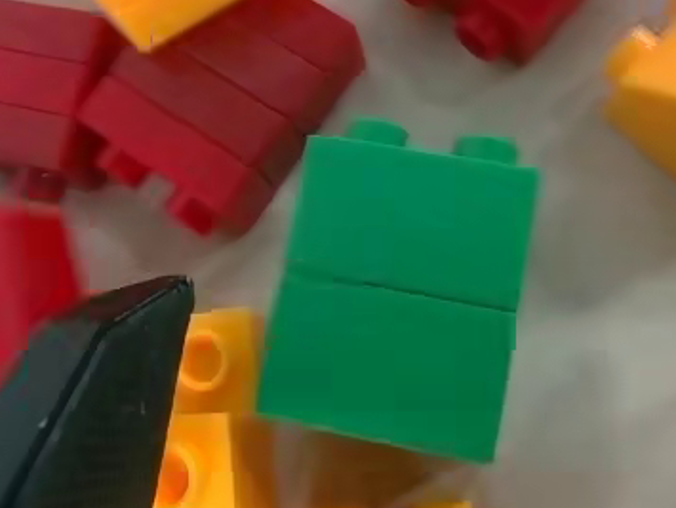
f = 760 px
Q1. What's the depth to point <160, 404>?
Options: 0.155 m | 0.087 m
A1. 0.087 m

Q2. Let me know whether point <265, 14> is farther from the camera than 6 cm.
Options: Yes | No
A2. Yes

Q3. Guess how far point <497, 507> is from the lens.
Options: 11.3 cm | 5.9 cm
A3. 11.3 cm

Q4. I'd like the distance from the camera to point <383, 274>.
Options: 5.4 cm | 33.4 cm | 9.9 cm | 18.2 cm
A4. 9.9 cm

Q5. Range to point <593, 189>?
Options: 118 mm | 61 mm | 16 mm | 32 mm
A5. 118 mm

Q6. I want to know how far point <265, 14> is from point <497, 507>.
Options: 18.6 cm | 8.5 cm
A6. 8.5 cm

